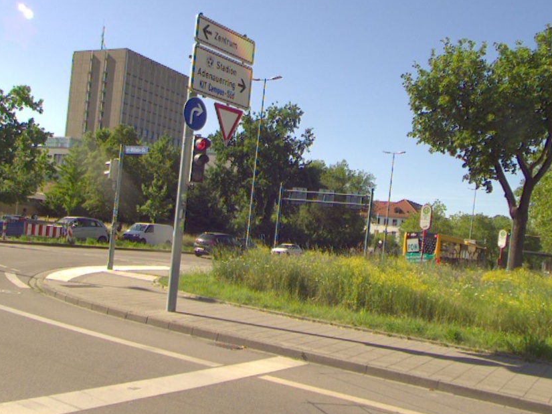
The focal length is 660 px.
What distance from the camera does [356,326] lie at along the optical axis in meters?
12.4

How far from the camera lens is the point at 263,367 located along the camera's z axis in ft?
28.3

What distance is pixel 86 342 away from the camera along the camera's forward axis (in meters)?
8.61

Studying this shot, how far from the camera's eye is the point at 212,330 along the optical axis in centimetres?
1060

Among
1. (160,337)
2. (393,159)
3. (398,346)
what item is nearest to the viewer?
(160,337)

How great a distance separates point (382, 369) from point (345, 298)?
5.32 metres

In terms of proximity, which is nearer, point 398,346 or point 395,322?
point 398,346

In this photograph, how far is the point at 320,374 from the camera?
28.2ft

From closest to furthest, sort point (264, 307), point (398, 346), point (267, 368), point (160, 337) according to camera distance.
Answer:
point (267, 368)
point (160, 337)
point (398, 346)
point (264, 307)

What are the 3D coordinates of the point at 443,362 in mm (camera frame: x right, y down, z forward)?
(2563, 2295, 10102)

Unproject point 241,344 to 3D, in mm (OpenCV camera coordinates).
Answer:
(-537, 2048, 10120)

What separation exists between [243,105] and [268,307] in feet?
13.0

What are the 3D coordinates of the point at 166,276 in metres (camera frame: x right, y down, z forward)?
(-3.13, 1.93, 18.65)

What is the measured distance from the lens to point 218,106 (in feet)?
40.8

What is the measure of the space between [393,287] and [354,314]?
991 millimetres

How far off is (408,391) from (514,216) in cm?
2052

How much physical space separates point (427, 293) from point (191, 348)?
649 centimetres

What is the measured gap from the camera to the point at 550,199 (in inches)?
2070

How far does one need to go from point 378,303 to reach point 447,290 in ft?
8.15

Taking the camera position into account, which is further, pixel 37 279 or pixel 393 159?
pixel 393 159

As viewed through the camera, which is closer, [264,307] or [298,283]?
[264,307]

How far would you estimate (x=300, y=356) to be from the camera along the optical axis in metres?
9.63

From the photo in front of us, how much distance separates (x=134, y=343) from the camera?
9.15 metres
